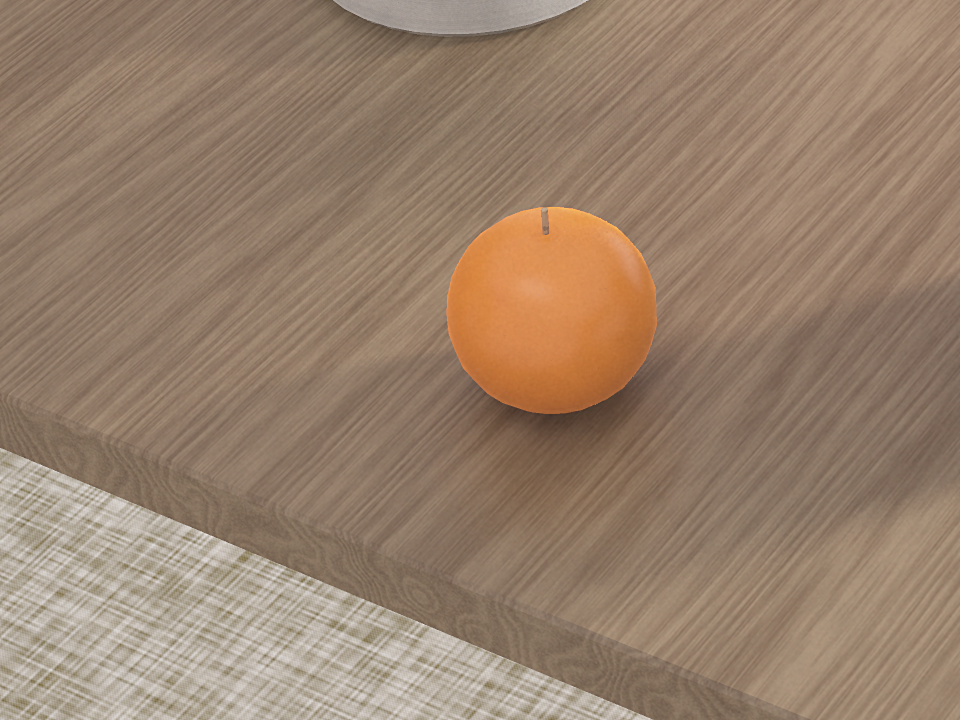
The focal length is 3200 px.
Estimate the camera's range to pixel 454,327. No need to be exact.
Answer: 1125 millimeters
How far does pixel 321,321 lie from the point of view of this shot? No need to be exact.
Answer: 1199 millimeters
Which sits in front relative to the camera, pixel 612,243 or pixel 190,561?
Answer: pixel 612,243
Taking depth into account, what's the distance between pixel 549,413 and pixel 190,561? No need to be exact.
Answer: 1213 millimeters
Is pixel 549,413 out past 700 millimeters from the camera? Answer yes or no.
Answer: yes
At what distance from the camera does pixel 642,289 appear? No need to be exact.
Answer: 1119 millimeters
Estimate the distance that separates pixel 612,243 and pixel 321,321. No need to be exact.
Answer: 135 millimeters
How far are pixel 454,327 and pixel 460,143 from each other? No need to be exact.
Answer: 174 millimeters
